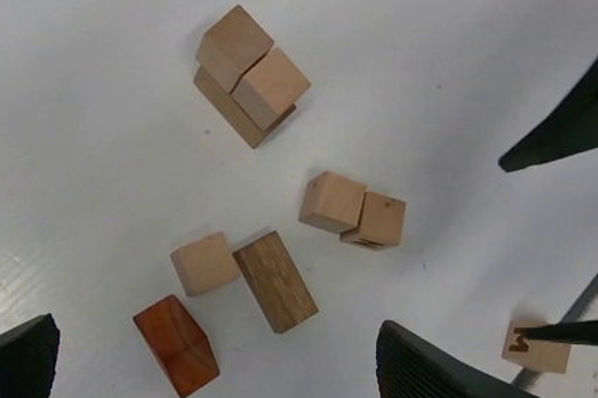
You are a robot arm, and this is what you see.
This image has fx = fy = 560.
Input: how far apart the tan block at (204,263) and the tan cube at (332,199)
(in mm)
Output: Best guess: 93 mm.
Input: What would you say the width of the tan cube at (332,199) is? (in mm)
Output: I'd say 38 mm.
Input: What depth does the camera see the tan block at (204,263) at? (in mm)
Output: About 324 mm from the camera.
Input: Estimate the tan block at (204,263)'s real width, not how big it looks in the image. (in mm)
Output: Just about 34 mm.
